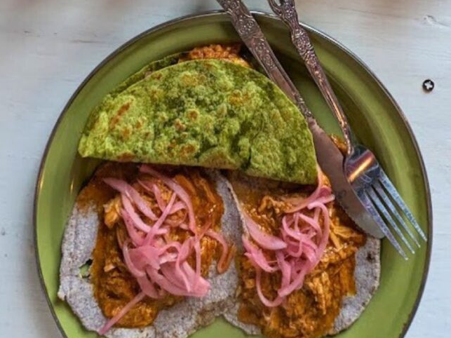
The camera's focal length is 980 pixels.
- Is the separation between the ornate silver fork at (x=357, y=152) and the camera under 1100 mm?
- yes
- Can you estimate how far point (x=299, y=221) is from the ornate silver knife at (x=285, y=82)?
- roughly 87 mm
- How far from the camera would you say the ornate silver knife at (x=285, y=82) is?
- roughly 611 mm
